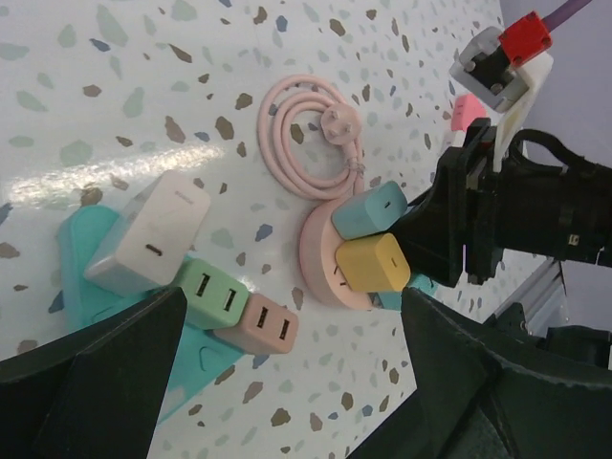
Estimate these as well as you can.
1. The green plug at 210,292 needs to end up where the teal power strip at 84,251 is; how far left/right, up/down and forward/back should it go by the camera's axes? I need it in cm.
left: 6.6; up: 2.2; back: 0.4
2. Compared to the pink plug at 263,326, does the teal power strip lie to the left or the right in this wrist-camera image?
left
3. In this wrist camera shot, should the white charger be moved to the right or to the left to line up with the gripper?
right
